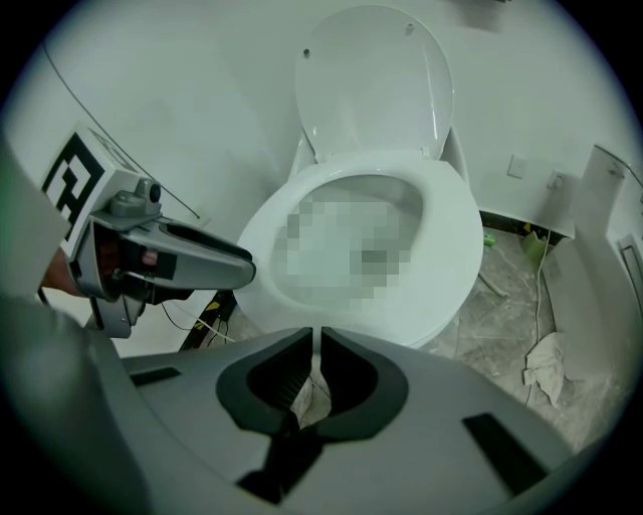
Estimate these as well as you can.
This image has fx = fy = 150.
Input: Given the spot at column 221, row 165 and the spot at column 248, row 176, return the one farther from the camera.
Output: the spot at column 248, row 176
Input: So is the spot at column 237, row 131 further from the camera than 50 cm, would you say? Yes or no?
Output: yes
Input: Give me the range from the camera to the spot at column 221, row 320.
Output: approximately 61.8 cm
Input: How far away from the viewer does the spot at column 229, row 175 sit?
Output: approximately 64.2 cm
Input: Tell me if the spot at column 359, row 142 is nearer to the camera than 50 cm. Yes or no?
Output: yes
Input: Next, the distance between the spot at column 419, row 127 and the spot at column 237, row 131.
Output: approximately 82.2 cm
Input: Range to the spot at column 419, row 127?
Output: approximately 23.7 cm
